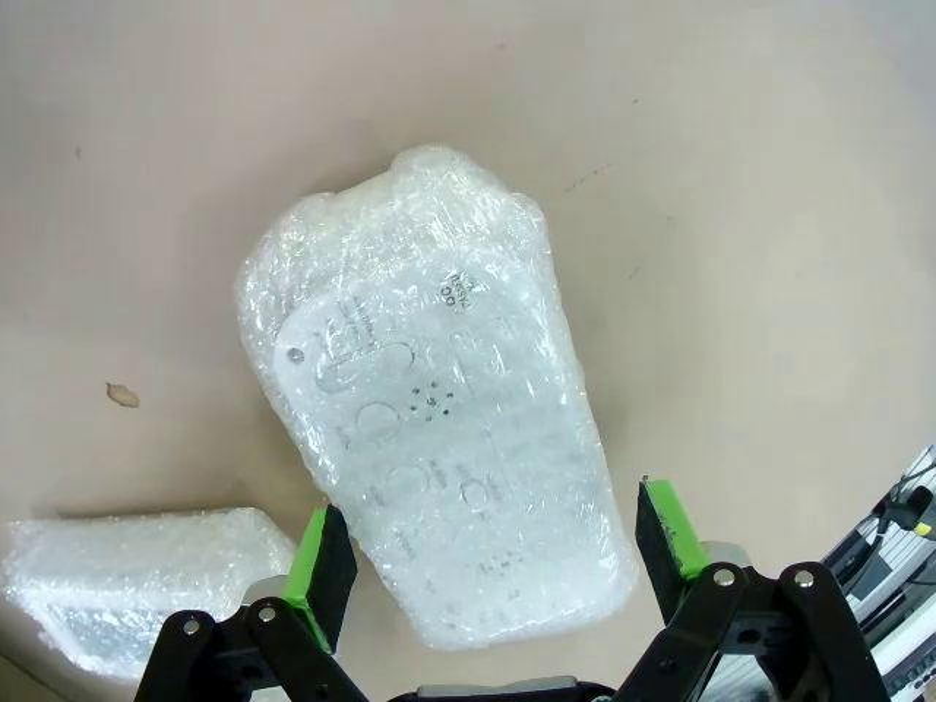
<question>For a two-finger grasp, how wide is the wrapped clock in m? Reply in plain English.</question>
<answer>0.078 m wide.</answer>
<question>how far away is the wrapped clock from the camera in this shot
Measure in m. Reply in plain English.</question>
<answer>Maybe 0.135 m.</answer>
